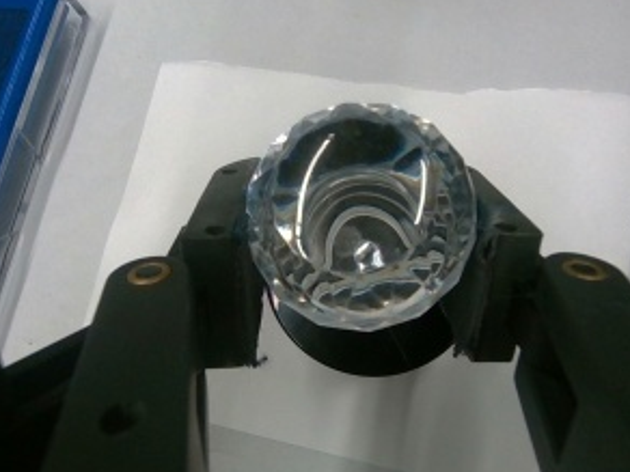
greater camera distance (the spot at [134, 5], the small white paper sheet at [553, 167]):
The spot at [134, 5]
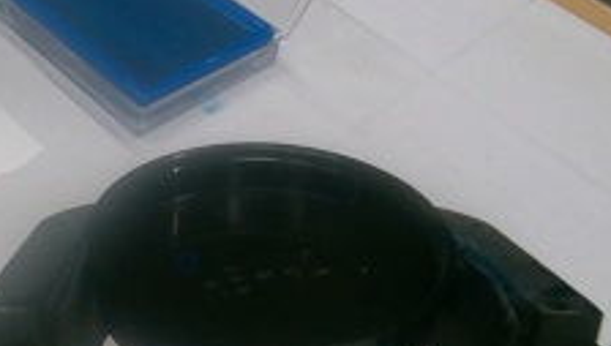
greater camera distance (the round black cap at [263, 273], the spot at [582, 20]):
The spot at [582, 20]
